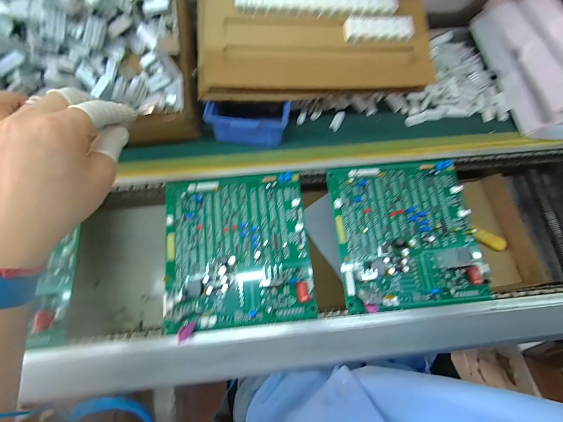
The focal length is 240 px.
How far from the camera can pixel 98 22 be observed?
30.3 cm

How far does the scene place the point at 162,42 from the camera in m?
0.302

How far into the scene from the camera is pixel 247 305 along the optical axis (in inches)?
11.38

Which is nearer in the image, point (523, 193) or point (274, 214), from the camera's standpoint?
point (274, 214)

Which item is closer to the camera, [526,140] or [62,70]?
[62,70]

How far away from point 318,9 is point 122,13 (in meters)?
0.245

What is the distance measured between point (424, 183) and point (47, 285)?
483 mm

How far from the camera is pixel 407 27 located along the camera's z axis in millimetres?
303

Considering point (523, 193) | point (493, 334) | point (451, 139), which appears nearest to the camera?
point (493, 334)

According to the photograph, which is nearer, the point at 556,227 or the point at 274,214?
the point at 274,214

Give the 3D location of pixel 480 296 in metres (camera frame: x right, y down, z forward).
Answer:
(0.241, 0.104, 0.293)

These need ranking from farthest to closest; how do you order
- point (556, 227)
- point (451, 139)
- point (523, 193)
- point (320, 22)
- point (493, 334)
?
point (523, 193) → point (556, 227) → point (451, 139) → point (320, 22) → point (493, 334)

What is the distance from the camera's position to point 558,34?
0.306 metres

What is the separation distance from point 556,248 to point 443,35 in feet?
1.268

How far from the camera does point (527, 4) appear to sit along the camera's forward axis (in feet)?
1.101

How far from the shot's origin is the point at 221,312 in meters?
0.286

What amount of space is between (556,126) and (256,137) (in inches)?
15.85

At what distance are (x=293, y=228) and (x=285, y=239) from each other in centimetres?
1.8

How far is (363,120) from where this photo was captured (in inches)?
14.04

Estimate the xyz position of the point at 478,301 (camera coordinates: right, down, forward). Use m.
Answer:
(0.237, 0.108, 0.291)

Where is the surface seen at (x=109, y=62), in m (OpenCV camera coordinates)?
(-0.222, -0.193, 0.313)

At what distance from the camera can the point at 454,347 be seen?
0.271m

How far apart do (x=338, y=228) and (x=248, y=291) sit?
0.139m
